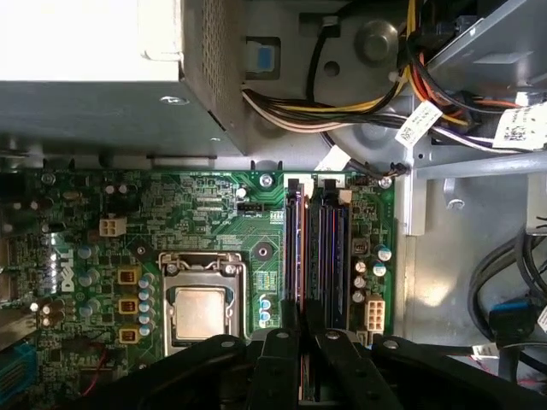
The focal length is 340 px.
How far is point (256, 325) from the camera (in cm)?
21.0
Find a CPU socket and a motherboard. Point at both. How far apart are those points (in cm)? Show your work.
CPU socket: pixel (203, 282), depth ≈ 20.4 cm
Motherboard: pixel (130, 266), depth ≈ 20.4 cm
Gap across the image ≈ 4.6 cm
Depth gap = 20.4 - 20.4 = 0.0 cm
Straight-line distance = √(gap across the image² + depth gap²) = √(4.6² + 0.0²) = 4.6 cm
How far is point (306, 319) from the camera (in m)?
0.142
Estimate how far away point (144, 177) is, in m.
0.204
